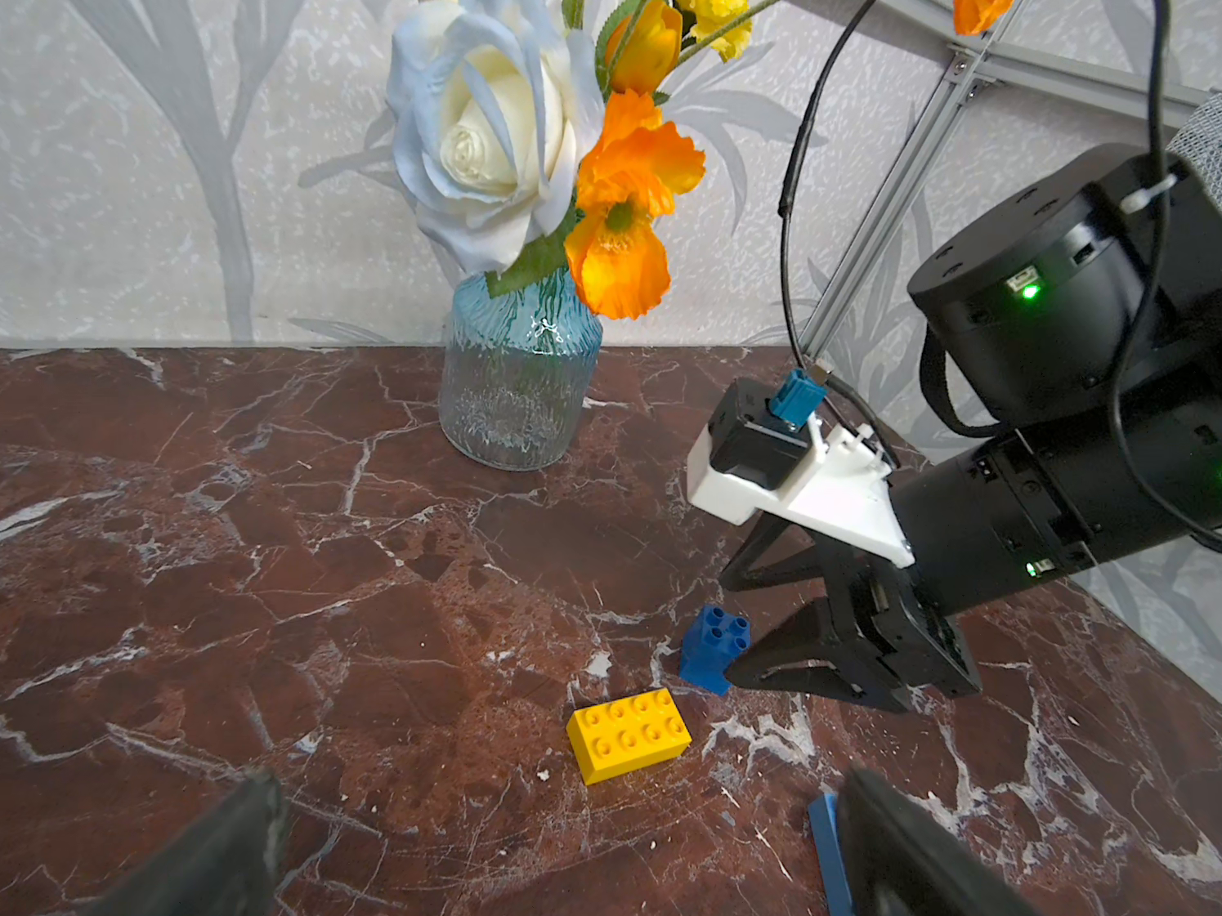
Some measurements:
Along whichever side is longest, how long is the yellow eight-stud lego brick @ column 629, row 733?
A: 3.3 centimeters
B: 1.6 centimeters
C: 6.7 centimeters
D: 13.6 centimeters
C
How far does the small blue four-stud brick @ column 711, row 647 lie from the point of view of this shot?
A: 16.5 centimeters
B: 34.5 centimeters
B
What distance separates the yellow eight-stud lego brick @ column 629, row 733 from the camera?
A: 52.3 centimeters
B: 30.8 centimeters
C: 88.9 centimeters
D: 18.1 centimeters
B
What's the depth to the marble worktop @ column 118, row 594?
A: 31.0 centimeters
B: 54.5 centimeters
A
